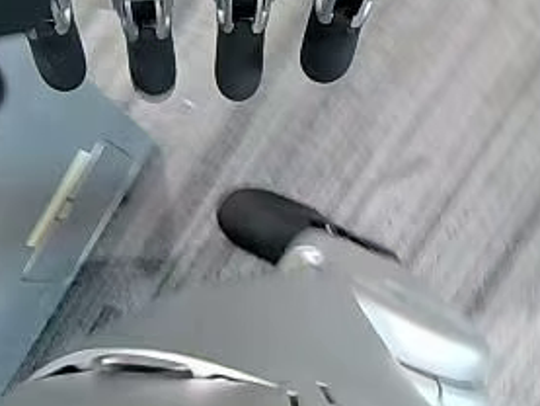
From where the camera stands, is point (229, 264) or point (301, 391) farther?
point (229, 264)

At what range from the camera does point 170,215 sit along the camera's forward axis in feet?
1.994

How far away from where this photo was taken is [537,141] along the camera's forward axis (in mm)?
597

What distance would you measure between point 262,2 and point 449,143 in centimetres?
46.3

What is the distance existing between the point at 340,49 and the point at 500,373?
18.91 inches

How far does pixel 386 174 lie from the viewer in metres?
0.598

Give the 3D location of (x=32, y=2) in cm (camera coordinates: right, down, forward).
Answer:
(-2.4, -2.0, 6.2)

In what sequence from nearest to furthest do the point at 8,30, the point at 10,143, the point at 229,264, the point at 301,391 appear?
the point at 8,30, the point at 301,391, the point at 10,143, the point at 229,264

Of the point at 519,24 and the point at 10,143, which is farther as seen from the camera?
the point at 519,24

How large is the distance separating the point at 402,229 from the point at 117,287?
0.276 meters

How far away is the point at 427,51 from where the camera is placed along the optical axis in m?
0.611

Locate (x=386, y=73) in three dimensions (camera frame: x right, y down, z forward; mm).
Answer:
(108, -122, 611)

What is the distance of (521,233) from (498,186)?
0.047 m

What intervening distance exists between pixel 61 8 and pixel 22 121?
202mm

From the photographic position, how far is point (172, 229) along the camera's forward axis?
0.607 meters

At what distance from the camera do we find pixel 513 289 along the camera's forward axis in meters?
0.581

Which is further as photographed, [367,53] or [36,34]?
[367,53]

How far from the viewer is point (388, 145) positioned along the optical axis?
0.602m

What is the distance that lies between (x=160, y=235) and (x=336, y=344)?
446 millimetres

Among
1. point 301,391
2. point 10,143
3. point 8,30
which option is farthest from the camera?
point 10,143

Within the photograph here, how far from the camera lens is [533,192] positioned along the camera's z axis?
59.1cm

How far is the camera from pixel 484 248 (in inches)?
23.08

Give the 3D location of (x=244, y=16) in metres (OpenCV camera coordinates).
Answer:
(-0.007, -0.050, 0.169)
